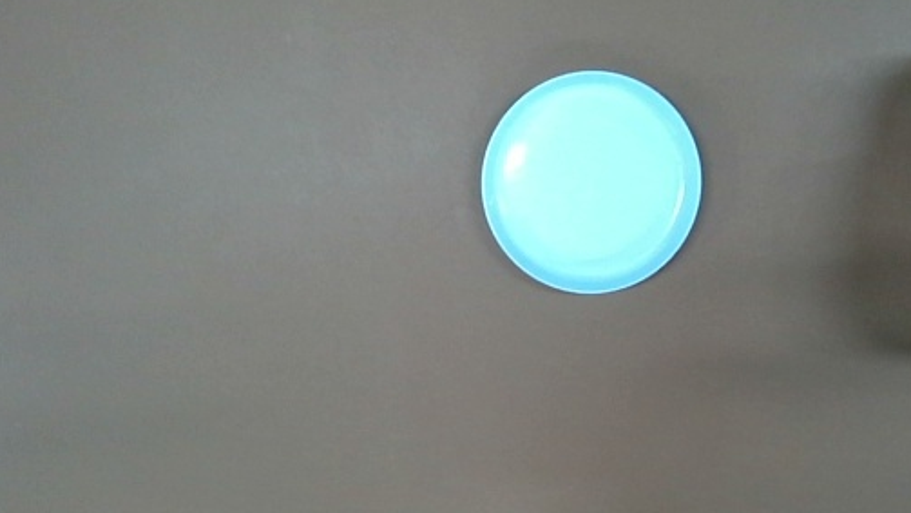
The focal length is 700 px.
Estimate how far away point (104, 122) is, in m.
0.628
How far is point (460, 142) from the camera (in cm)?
61.4
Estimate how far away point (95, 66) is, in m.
0.619
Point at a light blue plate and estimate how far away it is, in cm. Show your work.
Location: (593, 160)
Opposite edges: (591, 71), (591, 292)
Span in the image = 292 - 71 = 221 px
Physical span: about 18.6 cm
Depth = focal length * physical span / span in the image = 700 * 18.6 / 221 = 58.9 cm
